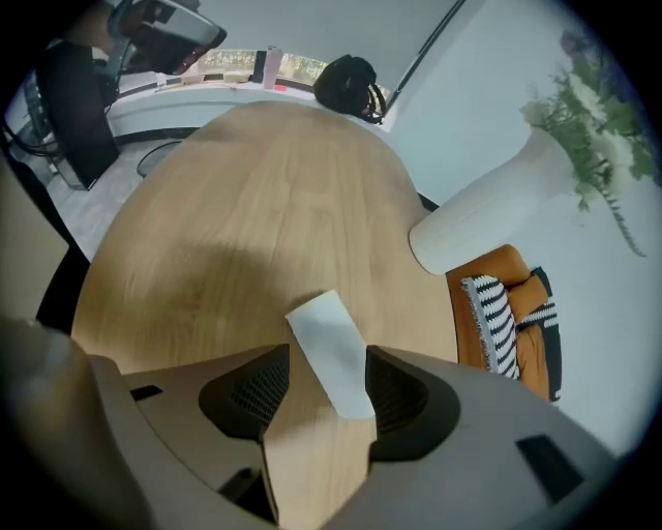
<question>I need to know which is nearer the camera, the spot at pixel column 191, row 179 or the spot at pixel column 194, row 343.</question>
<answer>The spot at pixel column 194, row 343.</answer>
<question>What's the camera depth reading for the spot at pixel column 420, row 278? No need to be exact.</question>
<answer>Around 21cm.</answer>
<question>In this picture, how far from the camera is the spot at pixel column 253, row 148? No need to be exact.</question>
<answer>Around 21cm.</answer>
